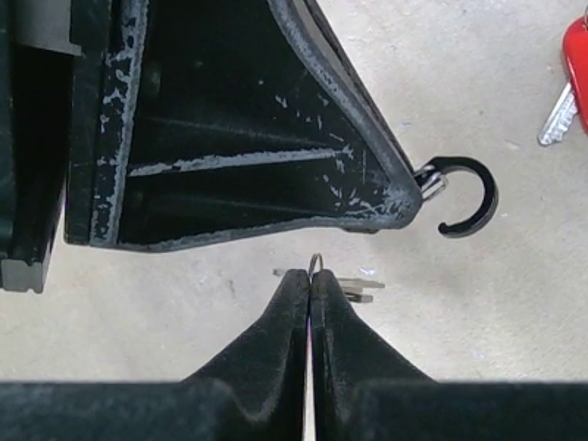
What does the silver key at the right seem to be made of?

It seems to be made of metal.

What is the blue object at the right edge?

It's red, not blue; a key is beside it.

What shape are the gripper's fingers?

Tapered, narrowing to a point

Where along the depth axis is the small silver key located at (365, 284), counting from the camera? A rough figure will do.

Roughly 9 in

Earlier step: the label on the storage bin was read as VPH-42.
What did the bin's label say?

VPH-42

Range to pixel (71, 11)? A rough figure will do.

Roughly 3 in

Estimate the distance from the camera to pixel (33, 206). A rough figure will do.

Roughly 4 in

Depth reading at pixel (200, 209)? A rough figure will do.

Roughly 5 in

